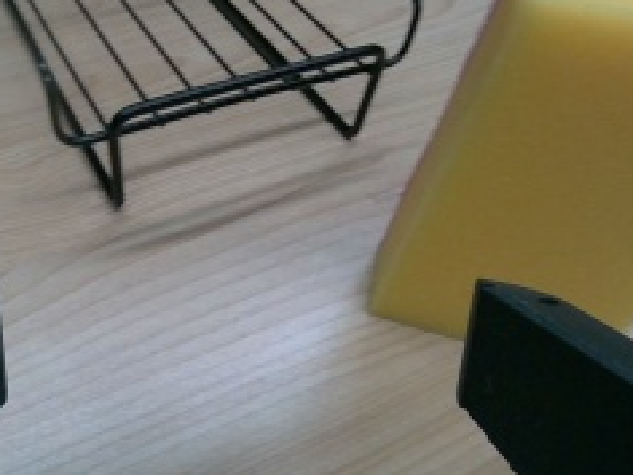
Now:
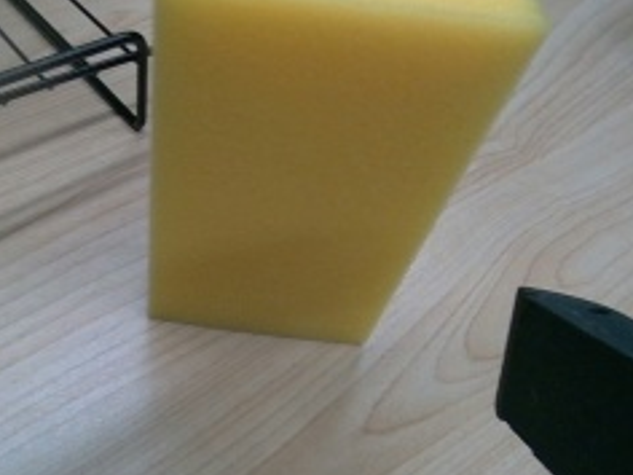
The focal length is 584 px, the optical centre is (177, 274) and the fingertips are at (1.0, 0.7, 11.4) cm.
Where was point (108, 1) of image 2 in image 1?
[318, 14]
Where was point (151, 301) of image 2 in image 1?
[371, 298]
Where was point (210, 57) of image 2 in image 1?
[549, 74]
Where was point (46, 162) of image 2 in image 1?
[264, 158]
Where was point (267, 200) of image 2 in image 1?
[545, 214]
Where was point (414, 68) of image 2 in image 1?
out of view
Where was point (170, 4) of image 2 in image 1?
[532, 21]
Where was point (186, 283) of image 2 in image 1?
[424, 284]
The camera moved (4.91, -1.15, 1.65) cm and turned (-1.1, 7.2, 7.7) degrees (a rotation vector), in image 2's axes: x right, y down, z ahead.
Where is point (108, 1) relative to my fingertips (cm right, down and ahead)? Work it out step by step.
In image 1: (318, 14)
Lens distortion: small
Corrected for the turn = (318, 14) rotated by (1.1, -7.2, -7.7) degrees = (207, -6)
Shift in x = 207 − 108 = 99 px
Pixels from centre = 207 − 177 = 30 px
Depth = (focal length × move right − pixels from centre × move ahead) ÷ shift = (584 × 4.91 − 30 × 1.65) ÷ 99 = (2867.44 − 49.5) ÷ 99 = 2817.94 ÷ 99 = 28.5 cm
Right of the camera = (x − centre x) × depth ÷ focal length = (108 − 177) × 28.5 ÷ 584 = -3.4 cm
Down from the camera = (y − centre y) × depth ÷ focal length = (1 − 274) × 28.5 ÷ 584 = -13.3 cm
Offset = (right, down, depth) − fingertips = (-3.4, -13.3, 28.5) − (1.0, 0.7, 11.4) = (-4.4, -14.0, 17.1) cm
Between the fingers? no
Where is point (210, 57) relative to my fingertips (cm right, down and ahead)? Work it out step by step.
In image 1: (549, 74)
Lens distortion: small
Corrected for the turn = (549, 74) rotated by (1.1, -7.2, -7.7) degrees = (427, 34)
Shift in x = 427 − 210 = 217 px
Pixels from centre = 427 − 177 = 250 px
Depth = (focal length × move right − pixels from centre × move ahead) ÷ shift = (584 × 4.91 − 250 × 1.65) ÷ 217 = (2867.44 − 412.5) ÷ 217 = 2454.94 ÷ 217 = 11.3 cm
Right of the camera = (x − centre x) × depth ÷ focal length = (210 − 177) × 11.3 ÷ 584 = 0.6 cm
Down from the camera = (y − centre y) × depth ÷ focal length = (57 − 274) × 11.3 ÷ 584 = -4.2 cm
Offset = (right, down, depth) − fingertips = (0.6, -4.2, 11.3) − (1.0, 0.7, 11.4) = (-0.4, -4.9, -0.1) cm
Between the fingers? no
